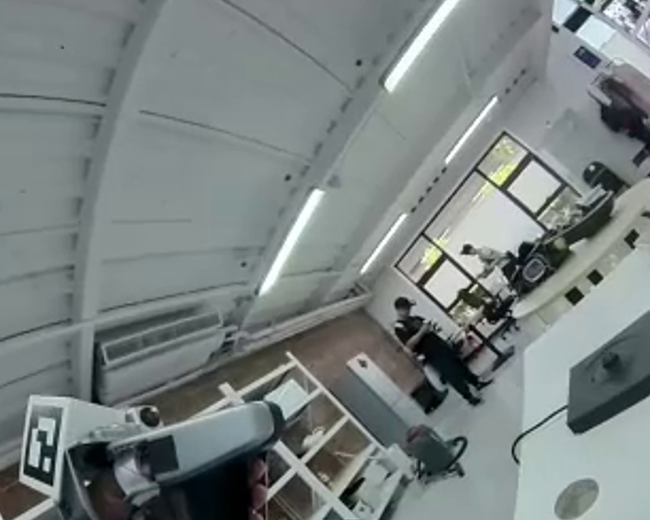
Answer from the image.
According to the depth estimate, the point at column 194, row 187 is 2.32 metres from the camera.
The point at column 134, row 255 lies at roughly 2.24 metres from the camera.
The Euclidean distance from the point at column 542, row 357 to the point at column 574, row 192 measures 5.44 metres.
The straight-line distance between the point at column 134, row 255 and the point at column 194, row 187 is 0.65 metres.
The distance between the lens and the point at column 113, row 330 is 2.40 metres.
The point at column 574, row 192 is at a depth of 4.59 metres.
